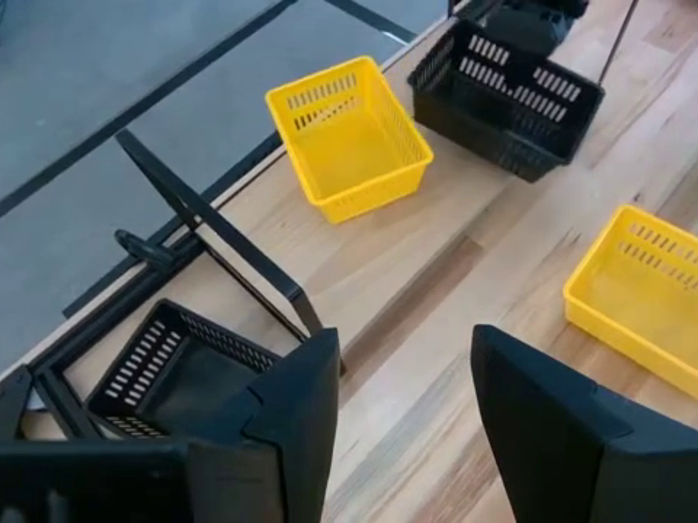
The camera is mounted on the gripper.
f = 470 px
To touch the basket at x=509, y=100, the robot must shift its gripper 14.0 cm to the right, 5.0 cm up and 41.1 cm forward.
